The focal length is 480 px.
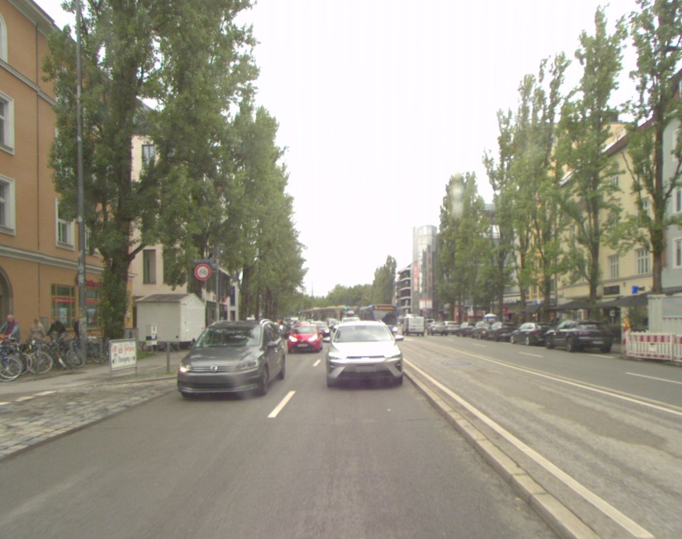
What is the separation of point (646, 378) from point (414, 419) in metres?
9.40

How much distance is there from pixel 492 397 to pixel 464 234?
57.6 m

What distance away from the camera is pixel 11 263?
74.3 feet

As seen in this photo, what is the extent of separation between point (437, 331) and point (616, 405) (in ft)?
140

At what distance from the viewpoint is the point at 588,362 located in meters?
18.6

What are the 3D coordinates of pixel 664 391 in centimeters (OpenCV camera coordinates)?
(758, 286, 1076)

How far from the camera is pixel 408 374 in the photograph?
13352 millimetres

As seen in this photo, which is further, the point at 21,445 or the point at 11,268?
the point at 11,268

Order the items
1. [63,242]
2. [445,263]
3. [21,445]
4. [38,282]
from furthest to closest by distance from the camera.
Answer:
[445,263]
[63,242]
[38,282]
[21,445]

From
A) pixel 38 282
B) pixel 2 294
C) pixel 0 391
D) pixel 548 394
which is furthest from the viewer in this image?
pixel 38 282

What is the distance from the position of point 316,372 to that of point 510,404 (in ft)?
25.6

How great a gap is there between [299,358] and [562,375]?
36.3ft

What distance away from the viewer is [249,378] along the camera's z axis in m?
9.62

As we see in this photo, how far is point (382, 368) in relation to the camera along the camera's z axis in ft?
35.7

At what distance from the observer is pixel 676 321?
16515mm

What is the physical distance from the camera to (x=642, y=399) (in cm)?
954

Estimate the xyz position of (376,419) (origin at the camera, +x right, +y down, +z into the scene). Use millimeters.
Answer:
(631, 2556, 7903)

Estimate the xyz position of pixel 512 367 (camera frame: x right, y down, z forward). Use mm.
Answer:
(5573, 3191, 15090)

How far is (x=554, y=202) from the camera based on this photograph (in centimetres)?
3320

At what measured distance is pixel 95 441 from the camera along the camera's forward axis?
7.04 metres

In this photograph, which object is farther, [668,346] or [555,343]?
[555,343]

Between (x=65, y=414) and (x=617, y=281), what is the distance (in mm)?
42602

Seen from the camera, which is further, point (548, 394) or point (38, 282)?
point (38, 282)
